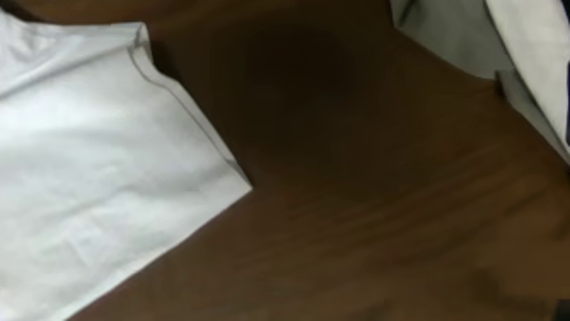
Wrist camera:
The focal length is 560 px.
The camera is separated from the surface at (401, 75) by 12.7in.
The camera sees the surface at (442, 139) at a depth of 12.4in.
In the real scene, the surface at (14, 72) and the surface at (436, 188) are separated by 9.9in, point to point.
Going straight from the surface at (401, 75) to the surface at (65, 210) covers 8.0in.
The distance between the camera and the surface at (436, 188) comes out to 12.1in.
